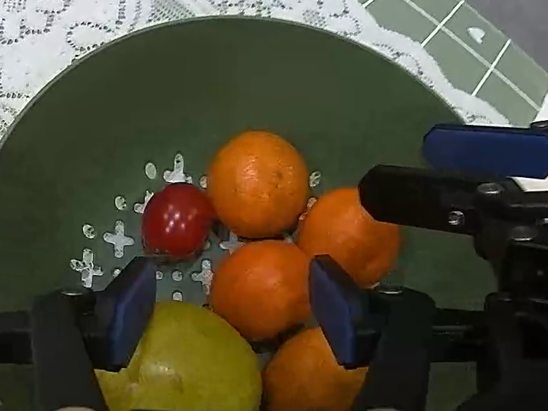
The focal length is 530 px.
**Question:** Scanning this photo from bottom to top, which of the orange at (261,289) or the yellow-green fruit at (186,366) do you reach last?
**Answer:** The orange

**Question:** Scanning this photo from top to bottom, which of the yellow-green fruit at (186,366) or the orange at (261,289) do you reach last?
**Answer:** The yellow-green fruit

